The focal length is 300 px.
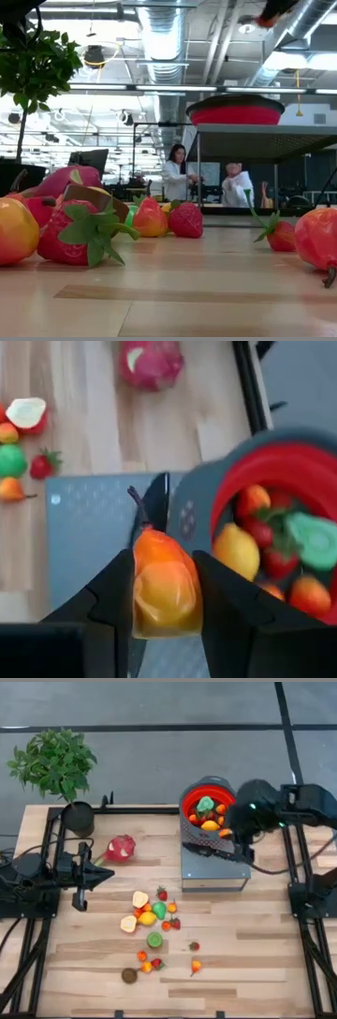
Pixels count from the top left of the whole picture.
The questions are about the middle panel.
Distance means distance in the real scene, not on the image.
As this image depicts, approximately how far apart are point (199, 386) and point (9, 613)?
460 mm

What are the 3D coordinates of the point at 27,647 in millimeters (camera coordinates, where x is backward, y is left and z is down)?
(-33, 16, 16)

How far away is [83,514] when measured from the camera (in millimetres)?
288

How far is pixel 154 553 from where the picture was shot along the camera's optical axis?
10.2cm

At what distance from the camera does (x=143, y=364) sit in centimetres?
42.3

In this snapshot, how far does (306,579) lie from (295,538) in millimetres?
41

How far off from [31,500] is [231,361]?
1.404 feet

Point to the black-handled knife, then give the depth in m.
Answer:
(153, 501), 0.299 m

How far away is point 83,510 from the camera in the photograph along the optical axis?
28.9 centimetres

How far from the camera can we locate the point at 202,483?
23.9cm

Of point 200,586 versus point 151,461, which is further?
point 151,461

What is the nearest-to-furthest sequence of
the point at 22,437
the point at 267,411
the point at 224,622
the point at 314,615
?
1. the point at 224,622
2. the point at 314,615
3. the point at 22,437
4. the point at 267,411

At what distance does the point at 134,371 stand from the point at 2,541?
30.1 centimetres

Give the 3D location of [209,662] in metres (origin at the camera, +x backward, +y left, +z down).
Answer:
(-0.087, -0.011, 0.043)

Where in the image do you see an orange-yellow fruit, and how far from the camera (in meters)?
(162, 585), 0.092 meters

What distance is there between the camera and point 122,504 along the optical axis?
0.301 m

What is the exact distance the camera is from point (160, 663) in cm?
26.7

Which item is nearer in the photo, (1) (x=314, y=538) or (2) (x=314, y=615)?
(2) (x=314, y=615)

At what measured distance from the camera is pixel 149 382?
1.428 ft
